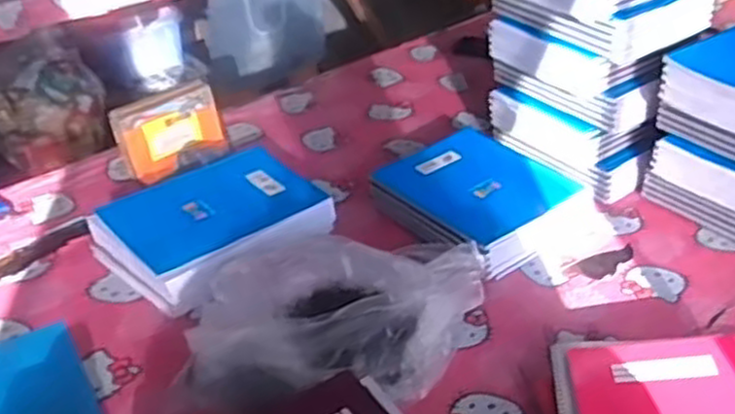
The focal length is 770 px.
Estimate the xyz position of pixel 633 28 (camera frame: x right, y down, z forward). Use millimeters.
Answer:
(361, -242, 1008)

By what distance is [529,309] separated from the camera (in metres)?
0.940

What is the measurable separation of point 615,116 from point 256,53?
5.076ft

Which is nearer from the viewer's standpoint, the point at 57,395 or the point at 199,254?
the point at 57,395

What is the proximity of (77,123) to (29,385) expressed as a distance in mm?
1635

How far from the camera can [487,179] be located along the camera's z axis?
1128 millimetres

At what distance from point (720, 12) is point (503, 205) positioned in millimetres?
1151

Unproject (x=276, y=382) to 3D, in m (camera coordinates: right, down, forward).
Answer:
(-0.093, 0.191, 0.848)

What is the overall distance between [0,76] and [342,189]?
1.590 m

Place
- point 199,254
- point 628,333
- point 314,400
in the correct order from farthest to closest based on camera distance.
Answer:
point 199,254 > point 628,333 > point 314,400

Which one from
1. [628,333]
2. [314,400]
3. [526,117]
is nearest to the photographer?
[314,400]

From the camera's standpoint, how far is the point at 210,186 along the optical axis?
1171 mm

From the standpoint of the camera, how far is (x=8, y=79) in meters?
2.446

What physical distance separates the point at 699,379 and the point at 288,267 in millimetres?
537

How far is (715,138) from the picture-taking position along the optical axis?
999 millimetres

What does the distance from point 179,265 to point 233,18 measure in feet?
4.858

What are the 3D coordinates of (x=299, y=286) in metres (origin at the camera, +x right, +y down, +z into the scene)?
(-0.081, 0.106, 1.028)

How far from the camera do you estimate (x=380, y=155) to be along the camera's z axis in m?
1.361

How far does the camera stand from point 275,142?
140.5 centimetres

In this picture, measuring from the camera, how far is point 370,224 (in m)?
1.218

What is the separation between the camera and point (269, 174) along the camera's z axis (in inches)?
46.88

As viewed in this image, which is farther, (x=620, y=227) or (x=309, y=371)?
(x=620, y=227)
